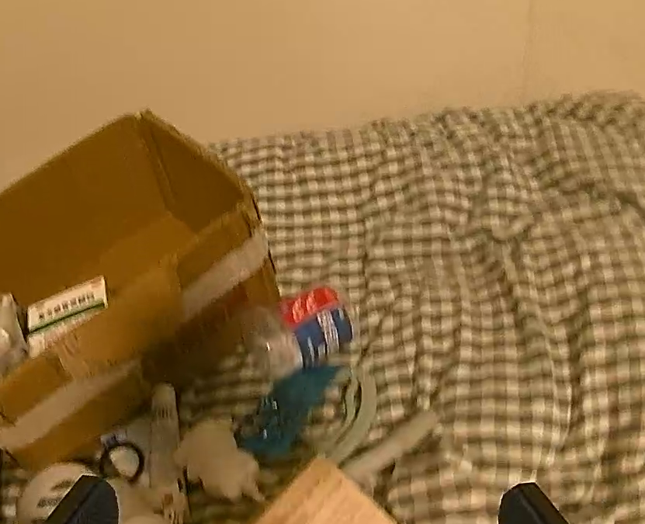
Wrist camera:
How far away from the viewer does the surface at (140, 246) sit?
478 millimetres

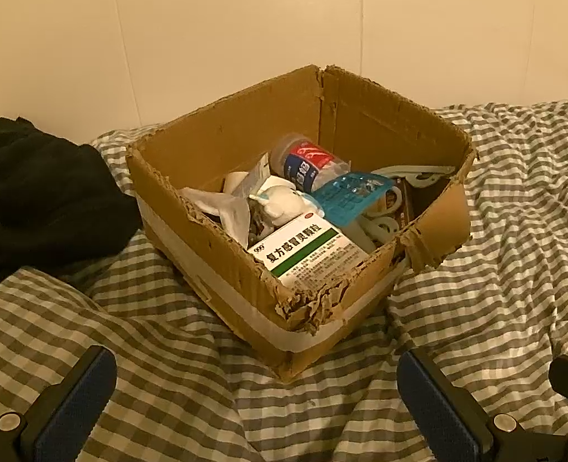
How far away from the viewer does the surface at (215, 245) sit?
206 millimetres

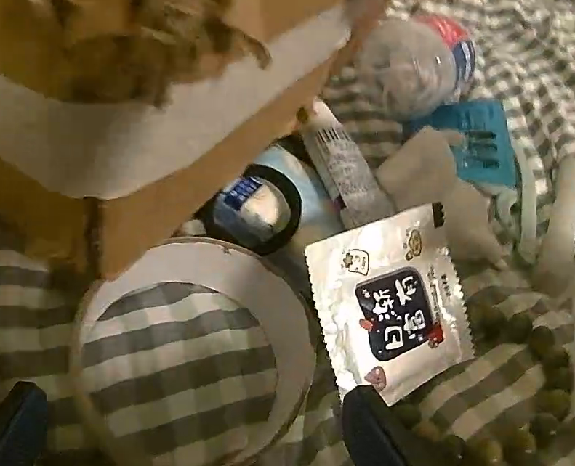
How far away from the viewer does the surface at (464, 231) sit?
196 millimetres

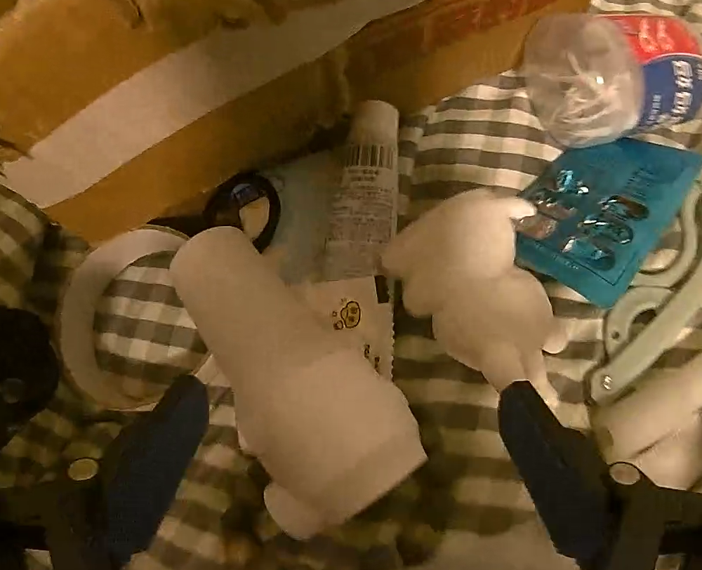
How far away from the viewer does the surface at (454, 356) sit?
148 millimetres

